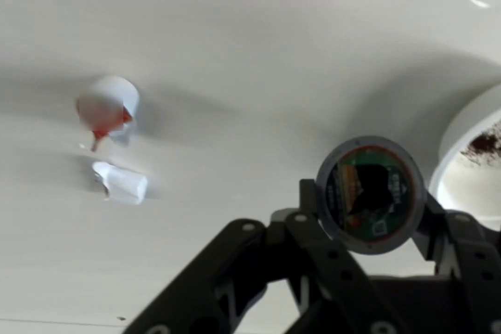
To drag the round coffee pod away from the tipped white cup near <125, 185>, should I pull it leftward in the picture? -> no
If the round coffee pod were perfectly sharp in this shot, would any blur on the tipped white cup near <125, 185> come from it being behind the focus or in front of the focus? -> behind the focus
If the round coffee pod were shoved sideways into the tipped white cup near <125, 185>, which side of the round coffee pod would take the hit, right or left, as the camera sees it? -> left
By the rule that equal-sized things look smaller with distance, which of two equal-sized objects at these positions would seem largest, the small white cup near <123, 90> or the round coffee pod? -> the round coffee pod
